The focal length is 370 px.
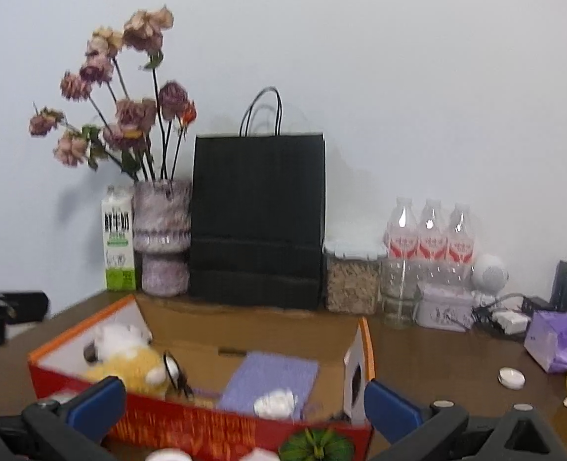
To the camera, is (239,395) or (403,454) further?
(239,395)

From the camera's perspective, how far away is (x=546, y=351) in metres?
0.45

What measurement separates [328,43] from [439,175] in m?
0.36

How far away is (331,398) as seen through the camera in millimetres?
389

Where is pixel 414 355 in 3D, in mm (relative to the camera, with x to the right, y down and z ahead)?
(201, 180, 508)

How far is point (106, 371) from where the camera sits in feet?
1.04

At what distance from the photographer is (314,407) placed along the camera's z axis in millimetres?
367

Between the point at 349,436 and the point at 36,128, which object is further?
the point at 36,128

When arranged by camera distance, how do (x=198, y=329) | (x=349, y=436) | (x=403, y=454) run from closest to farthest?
(x=403, y=454), (x=349, y=436), (x=198, y=329)

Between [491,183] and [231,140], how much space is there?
0.54 m

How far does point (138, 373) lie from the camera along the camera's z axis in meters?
0.33

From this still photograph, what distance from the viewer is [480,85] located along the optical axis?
2.207 feet

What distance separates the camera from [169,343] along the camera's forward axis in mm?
501

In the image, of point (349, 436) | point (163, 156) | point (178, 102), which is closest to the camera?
point (349, 436)

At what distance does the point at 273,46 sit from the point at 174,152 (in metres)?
0.33

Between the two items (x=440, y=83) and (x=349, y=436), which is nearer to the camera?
(x=349, y=436)

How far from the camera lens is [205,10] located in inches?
29.89

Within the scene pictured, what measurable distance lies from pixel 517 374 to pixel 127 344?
0.52 m

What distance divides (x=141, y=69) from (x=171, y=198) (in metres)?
0.38

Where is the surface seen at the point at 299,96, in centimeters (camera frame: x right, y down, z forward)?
(3.7, -28.7, 75.1)

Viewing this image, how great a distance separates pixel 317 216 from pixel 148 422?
0.47m

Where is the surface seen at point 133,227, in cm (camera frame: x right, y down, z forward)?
(-31.9, -1.3, 74.5)

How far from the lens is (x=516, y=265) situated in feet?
2.31
